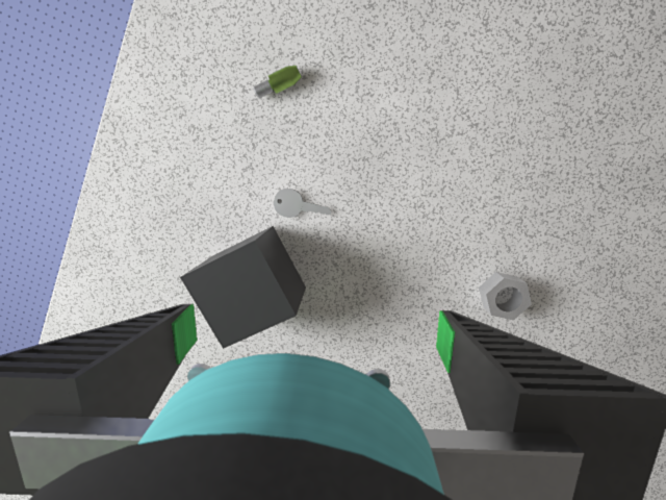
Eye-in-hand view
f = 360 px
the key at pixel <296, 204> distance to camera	28.6 centimetres.
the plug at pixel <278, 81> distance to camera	25.7 centimetres.
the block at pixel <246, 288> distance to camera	24.5 centimetres.
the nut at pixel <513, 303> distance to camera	29.2 centimetres.
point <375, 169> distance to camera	28.1 centimetres.
